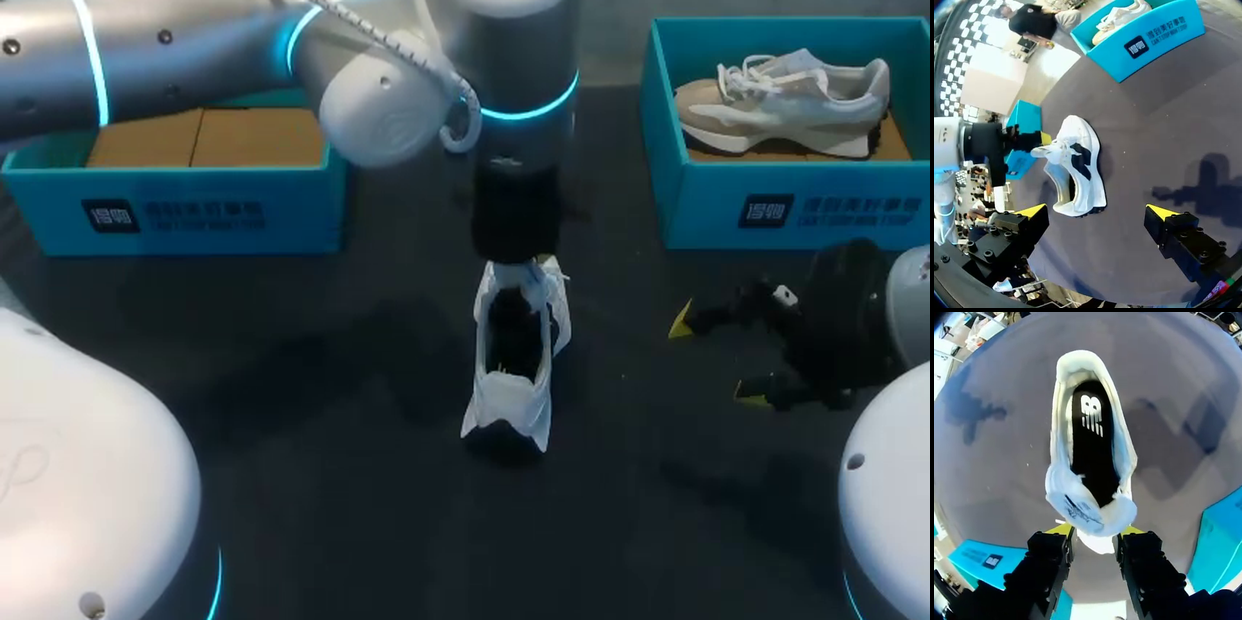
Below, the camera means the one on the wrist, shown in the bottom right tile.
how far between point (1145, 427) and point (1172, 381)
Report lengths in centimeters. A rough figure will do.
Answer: 12 centimeters.
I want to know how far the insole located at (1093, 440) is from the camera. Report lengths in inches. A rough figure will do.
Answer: 7 inches.
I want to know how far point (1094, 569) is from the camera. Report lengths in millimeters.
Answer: 264 millimeters.
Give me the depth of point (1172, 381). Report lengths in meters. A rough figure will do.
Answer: 0.19 meters.
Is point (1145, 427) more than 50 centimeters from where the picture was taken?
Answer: No.
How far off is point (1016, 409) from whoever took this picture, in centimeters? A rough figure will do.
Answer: 22 centimeters.
